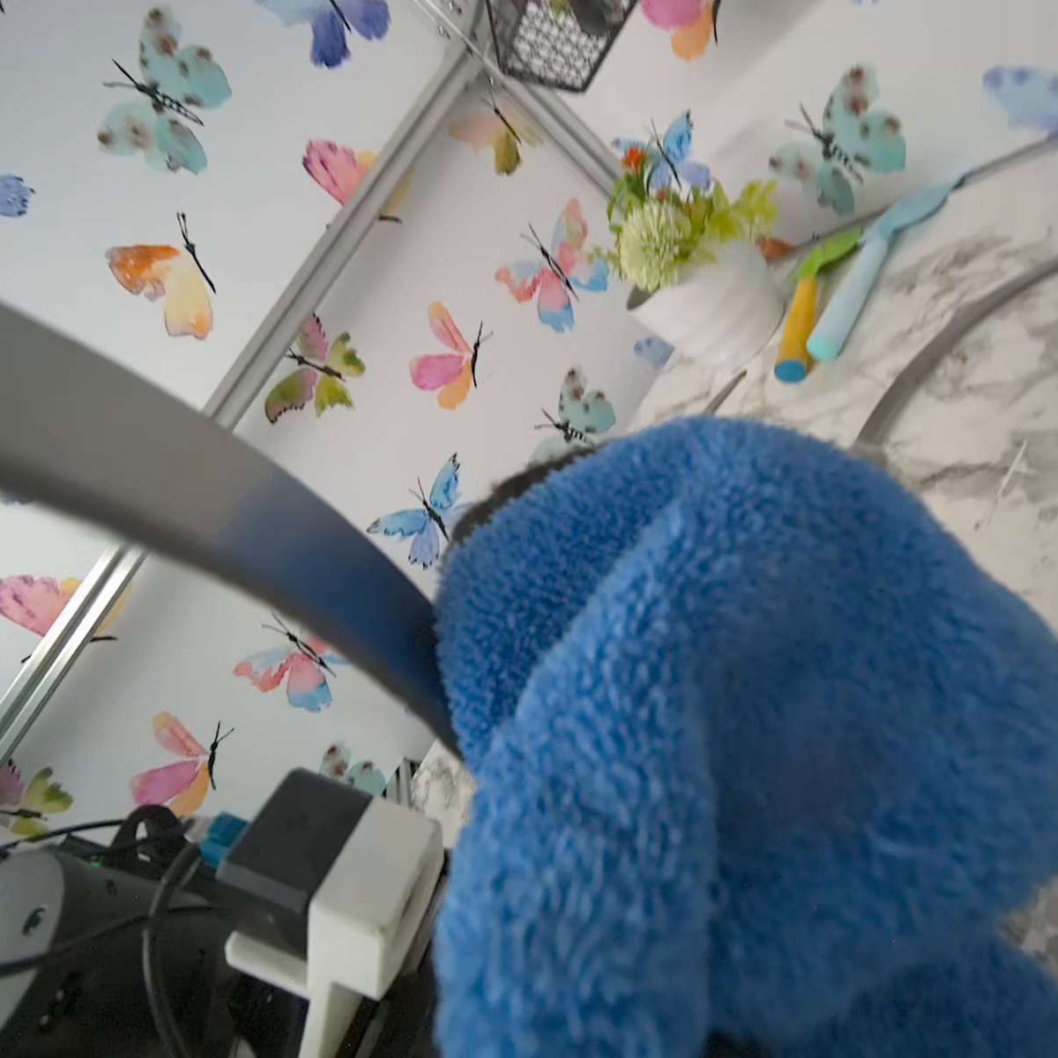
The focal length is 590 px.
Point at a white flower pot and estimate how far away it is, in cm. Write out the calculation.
Location: (717, 314)
Edges: (667, 341), (772, 278)
Size in the image = sqrt((772 - 667)^2 + (341 - 278)^2) = 122 px
Actual size ≈ 11.0 cm
Depth = focal length * actual size / size in the image = 590 * 11.0 / 122 = 53.2 cm
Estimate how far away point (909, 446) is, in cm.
35.4
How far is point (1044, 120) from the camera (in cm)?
42.3
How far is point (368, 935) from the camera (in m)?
0.135
